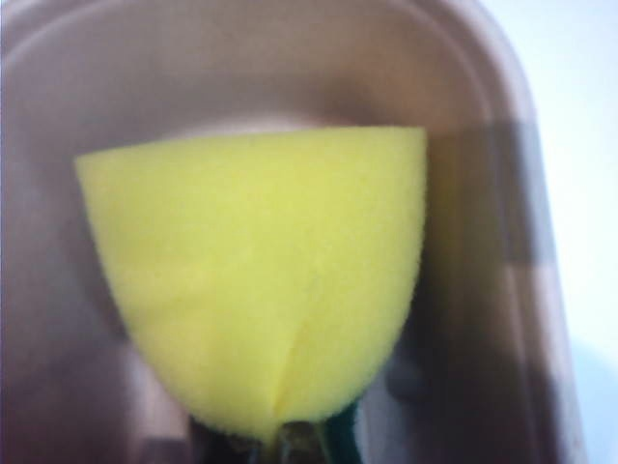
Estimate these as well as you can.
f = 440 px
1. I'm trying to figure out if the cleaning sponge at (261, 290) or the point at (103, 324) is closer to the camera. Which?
It looks like the cleaning sponge at (261, 290) is nearer.
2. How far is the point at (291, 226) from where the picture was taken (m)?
I'd say 0.080 m.
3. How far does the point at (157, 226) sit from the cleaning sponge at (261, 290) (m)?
~0.023 m
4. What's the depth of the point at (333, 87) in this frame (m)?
It's 0.110 m away.
